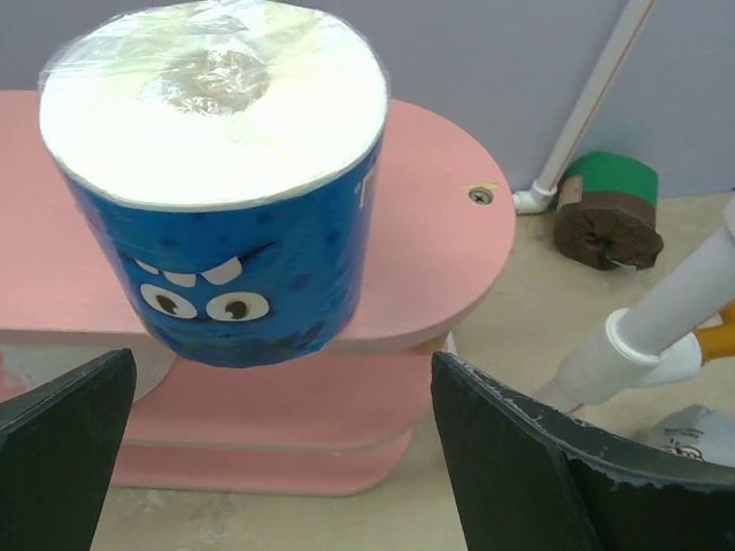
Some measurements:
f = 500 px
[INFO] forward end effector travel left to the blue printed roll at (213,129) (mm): 46
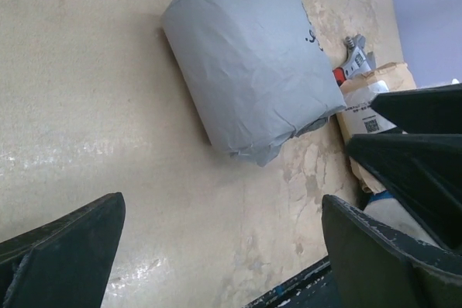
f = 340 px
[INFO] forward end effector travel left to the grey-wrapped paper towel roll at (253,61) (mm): 108
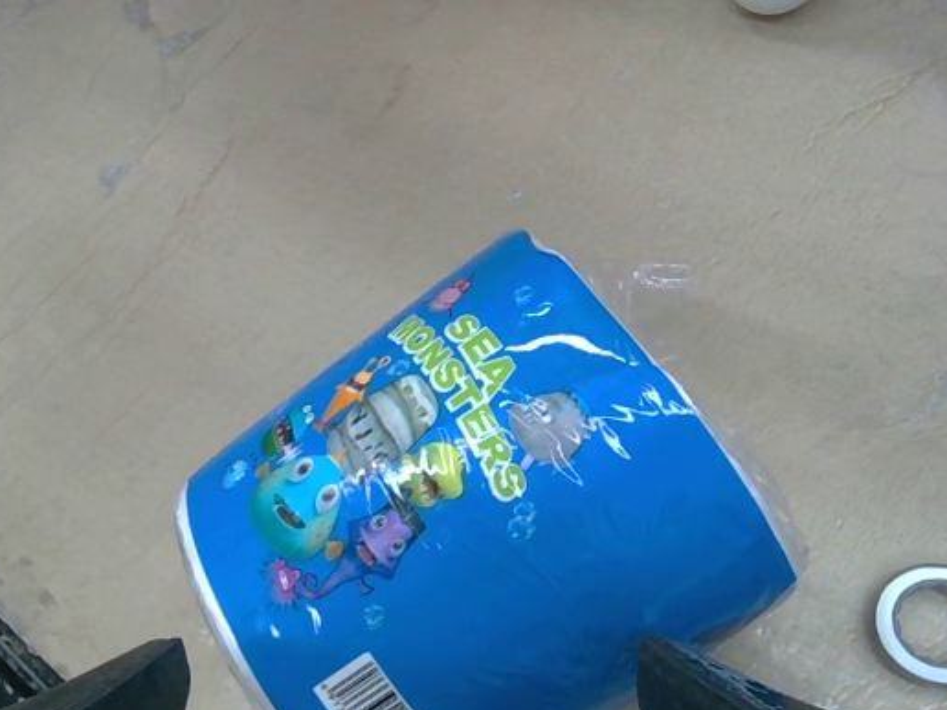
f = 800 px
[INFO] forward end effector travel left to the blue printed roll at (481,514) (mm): 18
